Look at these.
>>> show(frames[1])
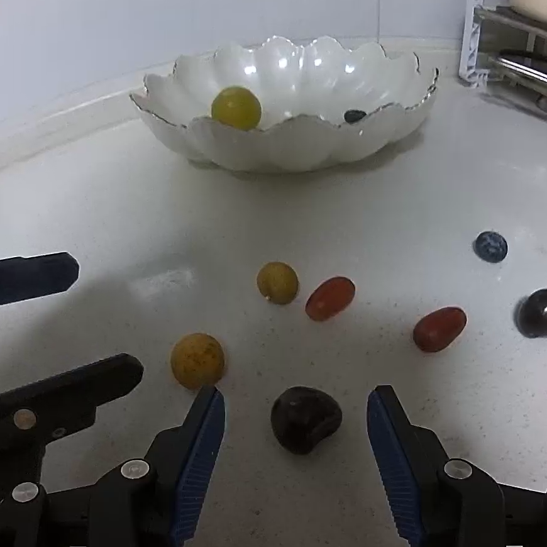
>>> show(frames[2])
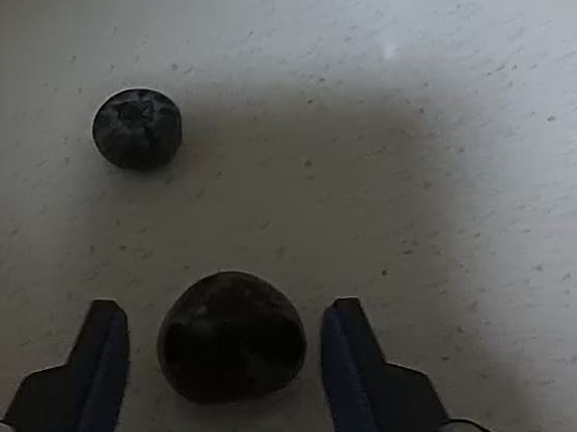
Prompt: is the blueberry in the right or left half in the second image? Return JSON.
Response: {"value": "left"}

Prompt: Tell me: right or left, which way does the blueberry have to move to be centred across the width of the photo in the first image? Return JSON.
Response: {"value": "left"}

